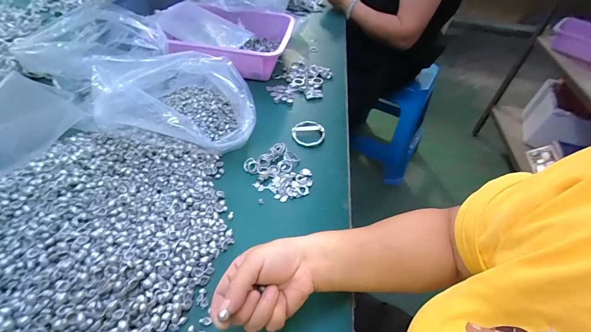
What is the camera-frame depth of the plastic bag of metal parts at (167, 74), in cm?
51.1
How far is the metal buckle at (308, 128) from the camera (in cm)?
55.6
